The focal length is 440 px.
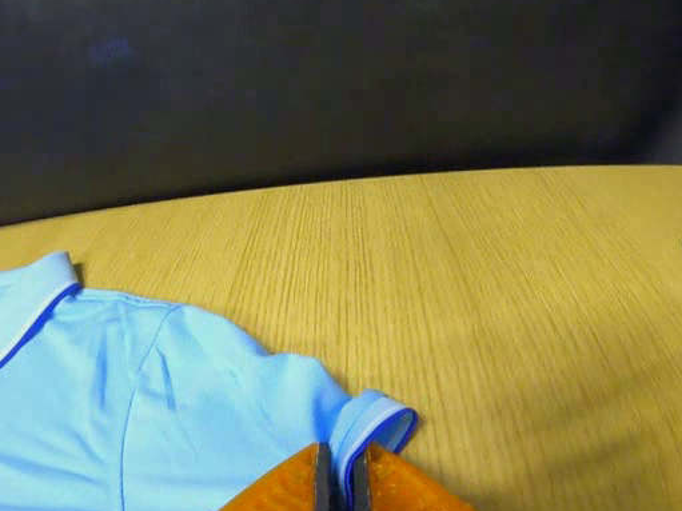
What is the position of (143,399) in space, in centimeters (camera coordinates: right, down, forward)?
(-9.7, 8.0, 18.2)

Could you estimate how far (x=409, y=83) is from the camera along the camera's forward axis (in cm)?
29.5

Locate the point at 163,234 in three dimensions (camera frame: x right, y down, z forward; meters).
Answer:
(-0.133, -0.018, 0.299)

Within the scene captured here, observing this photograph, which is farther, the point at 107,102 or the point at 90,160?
the point at 90,160

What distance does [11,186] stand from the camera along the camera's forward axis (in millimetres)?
318

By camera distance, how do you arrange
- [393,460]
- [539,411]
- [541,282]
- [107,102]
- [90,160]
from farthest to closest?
[90,160] > [107,102] > [541,282] > [539,411] > [393,460]

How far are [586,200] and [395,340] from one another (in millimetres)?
200

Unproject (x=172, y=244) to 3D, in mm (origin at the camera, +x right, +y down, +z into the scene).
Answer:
(-119, -9, 284)

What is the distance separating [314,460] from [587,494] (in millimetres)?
105

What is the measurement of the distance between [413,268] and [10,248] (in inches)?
14.79

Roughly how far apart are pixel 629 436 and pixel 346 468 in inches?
4.59

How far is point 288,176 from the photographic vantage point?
1.140ft

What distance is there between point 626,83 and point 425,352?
336 millimetres

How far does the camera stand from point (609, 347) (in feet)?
0.554

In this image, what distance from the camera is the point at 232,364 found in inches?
7.45

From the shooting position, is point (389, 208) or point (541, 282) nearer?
point (541, 282)

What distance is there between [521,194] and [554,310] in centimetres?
12.9

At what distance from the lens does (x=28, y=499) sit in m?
0.125

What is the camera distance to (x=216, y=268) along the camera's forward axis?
0.254 meters

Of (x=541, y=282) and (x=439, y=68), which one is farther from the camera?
(x=439, y=68)

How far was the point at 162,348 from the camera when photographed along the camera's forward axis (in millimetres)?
206

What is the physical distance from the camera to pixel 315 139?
12.78 inches

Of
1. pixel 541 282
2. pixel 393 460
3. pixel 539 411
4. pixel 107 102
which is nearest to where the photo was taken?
pixel 393 460
